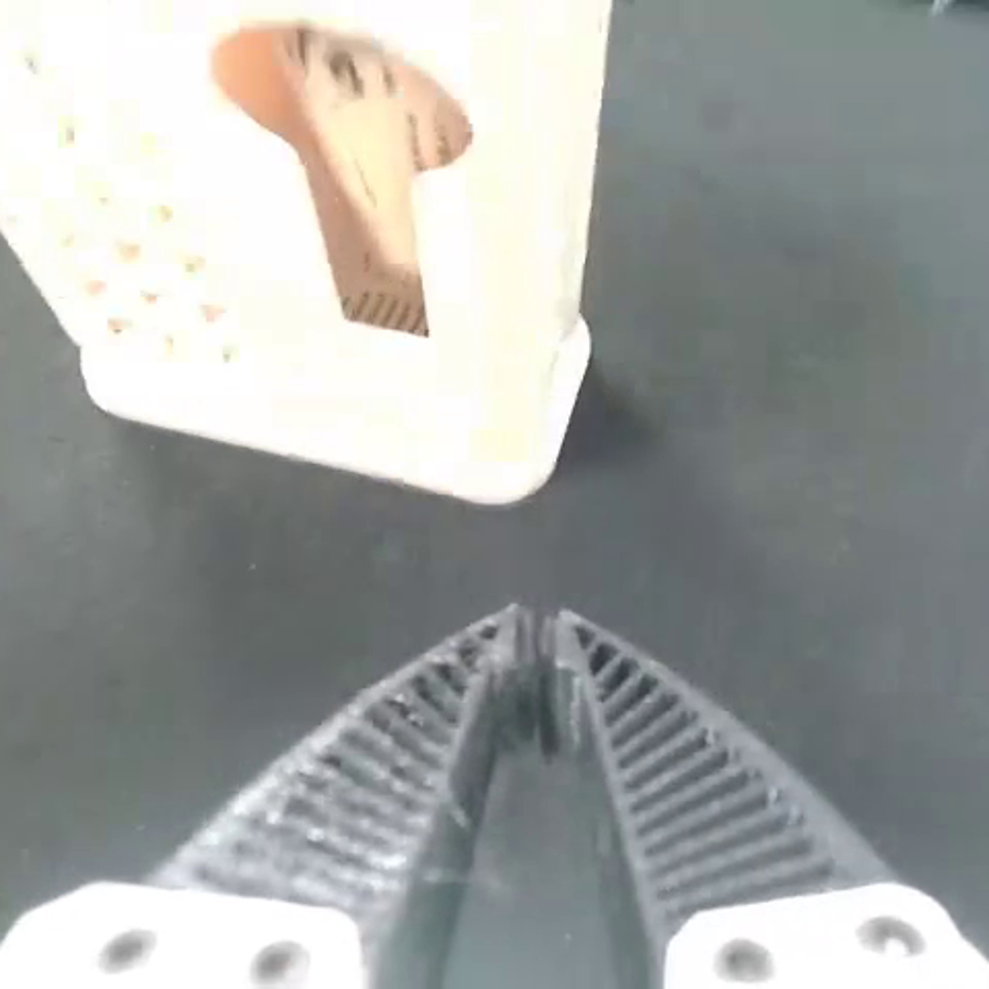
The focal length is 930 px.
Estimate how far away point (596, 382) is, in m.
0.282
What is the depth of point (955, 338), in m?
0.302
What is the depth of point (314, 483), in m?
0.261
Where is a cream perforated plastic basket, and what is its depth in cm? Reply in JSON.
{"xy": [297, 221], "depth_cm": 20.4}
